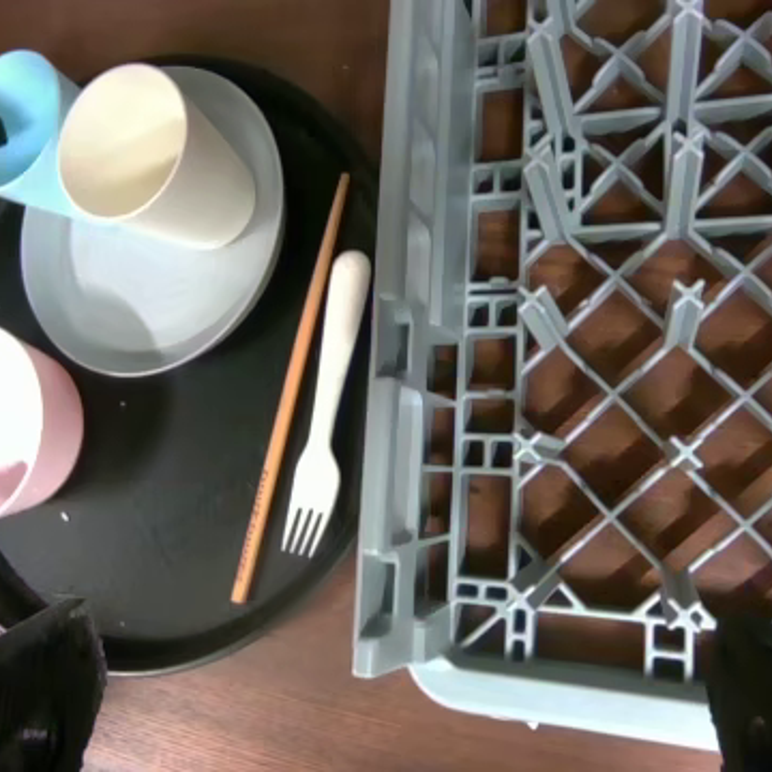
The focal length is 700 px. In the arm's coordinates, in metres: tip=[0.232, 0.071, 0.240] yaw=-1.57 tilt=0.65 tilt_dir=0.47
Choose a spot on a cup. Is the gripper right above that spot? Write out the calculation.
Cup: at (116, 140)
Going straight down, the gripper lands at: (568, 532)
Gap right in the picture ≈ -0.218 m
Gap up in the picture ≈ 0.199 m
Picture right, in the arm's axes = (cos(yaw), sin(yaw)) = (cos(-1.57), sin(-1.57)) = (0.001, -1.000)
Picture up, in the arm's axes = (-sin(yaw), cos(yaw)) = (1.000, 0.001)
Move = gap right × picture right + gap up × picture up = -0.218 × (0.001, -1.000) + 0.199 × (1.000, 0.001) = (0.199, 0.218) m
Target = tip + move = (0.232, 0.071) + (0.199, 0.218) = (0.431, 0.289) m
Distance to move = √(0.199² + 0.218²) = 0.295 m
Lined up (within 0.02 m)? 0.295 ≥ 0.02, so no
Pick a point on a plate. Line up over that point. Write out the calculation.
Plate: at (140, 299)
Going straight down, the gripper lands at: (568, 532)
Gap right in the picture ≈ -0.250 m
Gap up in the picture ≈ 0.133 m
Picture right, in the arm's axes = (cos(yaw), sin(yaw)) = (cos(-1.57), sin(-1.57)) = (0.001, -1.000)
Picture up, in the arm's axes = (-sin(yaw), cos(yaw)) = (1.000, 0.001)
Move = gap right × picture right + gap up × picture up = -0.250 × (0.001, -1.000) + 0.133 × (1.000, 0.001) = (0.133, 0.250) m
Target = tip + move = (0.232, 0.071) + (0.133, 0.250) = (0.365, 0.321) m
Distance to move = √(0.133² + 0.250²) = 0.283 m
Lined up already (within 0.02 m)? 0.283 ≥ 0.02, so no
